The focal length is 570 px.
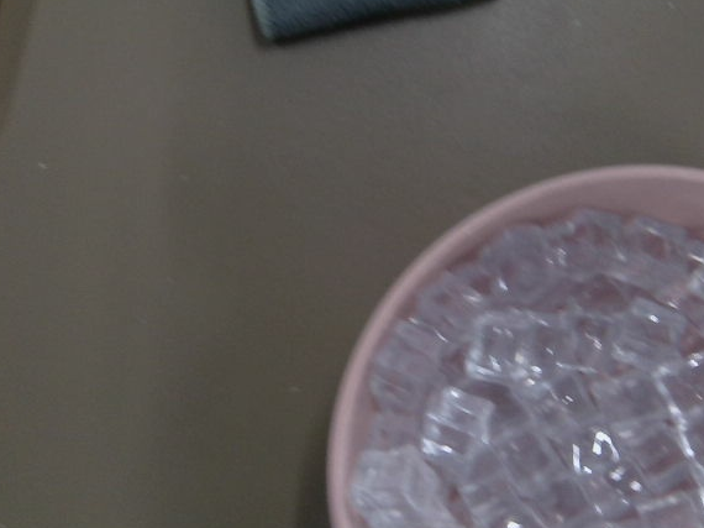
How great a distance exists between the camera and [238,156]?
29.4 centimetres

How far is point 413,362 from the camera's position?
22.6 centimetres

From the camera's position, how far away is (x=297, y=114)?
0.958 feet

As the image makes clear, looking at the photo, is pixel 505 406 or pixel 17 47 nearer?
pixel 505 406

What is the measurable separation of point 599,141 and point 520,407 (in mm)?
140

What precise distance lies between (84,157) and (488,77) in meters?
0.211

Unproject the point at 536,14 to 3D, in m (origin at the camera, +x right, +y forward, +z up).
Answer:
(0.093, 0.284, 0.125)

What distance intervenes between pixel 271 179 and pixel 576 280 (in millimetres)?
155

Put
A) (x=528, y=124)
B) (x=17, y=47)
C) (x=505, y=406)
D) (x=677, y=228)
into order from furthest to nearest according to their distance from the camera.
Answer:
1. (x=17, y=47)
2. (x=528, y=124)
3. (x=505, y=406)
4. (x=677, y=228)

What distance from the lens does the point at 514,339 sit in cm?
23.0

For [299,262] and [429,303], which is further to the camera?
[299,262]

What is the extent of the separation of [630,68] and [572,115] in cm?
3.7

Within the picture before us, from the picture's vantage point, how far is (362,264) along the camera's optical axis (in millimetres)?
288

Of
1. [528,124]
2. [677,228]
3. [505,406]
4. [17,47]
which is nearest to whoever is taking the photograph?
[677,228]

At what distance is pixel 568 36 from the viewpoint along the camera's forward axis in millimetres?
283

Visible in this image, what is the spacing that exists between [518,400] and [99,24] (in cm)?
27.8

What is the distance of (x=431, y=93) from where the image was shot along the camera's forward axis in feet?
0.942

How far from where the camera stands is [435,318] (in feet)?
0.742

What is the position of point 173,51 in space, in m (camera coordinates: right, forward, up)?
(-0.092, 0.297, 0.110)

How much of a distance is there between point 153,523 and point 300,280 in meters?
0.145

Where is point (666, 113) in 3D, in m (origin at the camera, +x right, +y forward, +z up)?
(0.156, 0.279, 0.075)

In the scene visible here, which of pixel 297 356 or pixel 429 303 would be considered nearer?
pixel 429 303

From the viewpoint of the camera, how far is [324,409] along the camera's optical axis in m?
0.288
